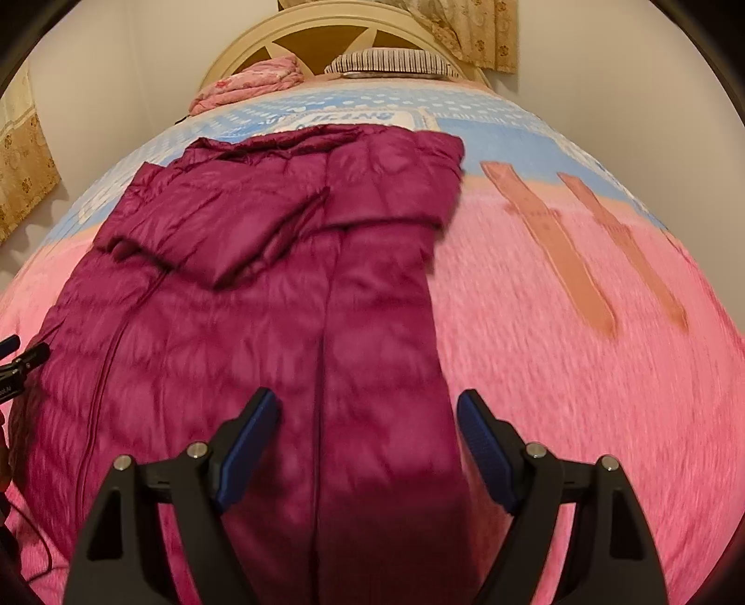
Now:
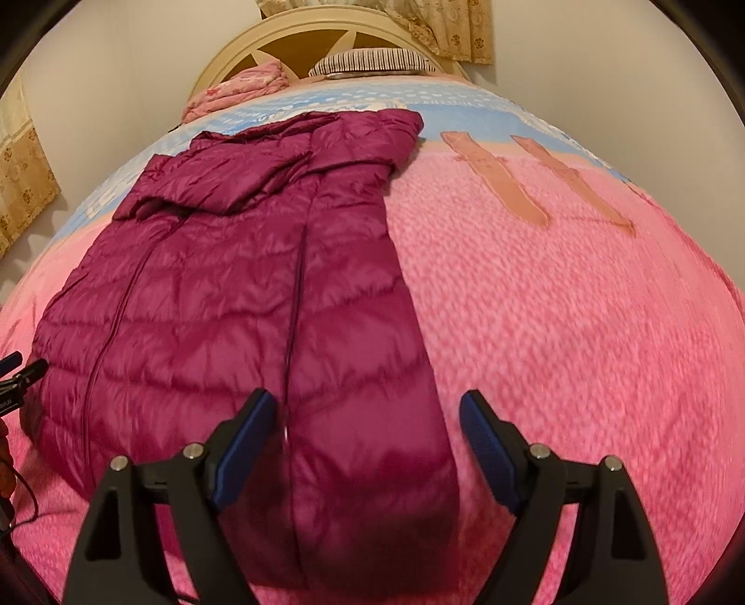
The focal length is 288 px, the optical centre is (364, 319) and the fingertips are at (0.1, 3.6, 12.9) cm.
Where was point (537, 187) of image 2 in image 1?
[600, 265]
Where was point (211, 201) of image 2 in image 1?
[194, 264]
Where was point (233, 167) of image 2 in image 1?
[224, 209]
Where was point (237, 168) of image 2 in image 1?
[229, 213]
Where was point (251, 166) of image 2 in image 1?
[247, 212]
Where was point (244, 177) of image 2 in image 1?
[237, 231]
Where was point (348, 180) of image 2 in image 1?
[382, 252]
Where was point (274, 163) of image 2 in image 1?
[279, 212]
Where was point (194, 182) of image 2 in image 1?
[175, 226]
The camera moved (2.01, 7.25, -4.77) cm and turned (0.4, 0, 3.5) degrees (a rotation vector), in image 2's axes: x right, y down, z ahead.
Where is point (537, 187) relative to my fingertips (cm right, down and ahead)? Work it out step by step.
Same point in image 1: (600, 265)
Lens distortion: too large to triangulate
Estimated depth: about 22.0 cm
Right of the camera: about 16.8 cm
Down from the camera: about -12.7 cm
Offset = (right, down, depth) - fingertips = (16.8, -12.7, 22.0) - (0.1, 3.6, 12.9) = (16.7, -16.3, 9.1) cm
Between the fingers? no
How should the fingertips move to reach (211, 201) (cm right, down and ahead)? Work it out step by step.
Same point in image 1: (194, 264)
Lens distortion: too large to triangulate
Estimated depth: about 20.6 cm
Right of the camera: about -13.2 cm
Down from the camera: about -10.1 cm
Offset = (right, down, depth) - fingertips = (-13.2, -10.1, 20.6) - (0.1, 3.6, 12.9) = (-13.3, -13.7, 7.7) cm
Between the fingers? no
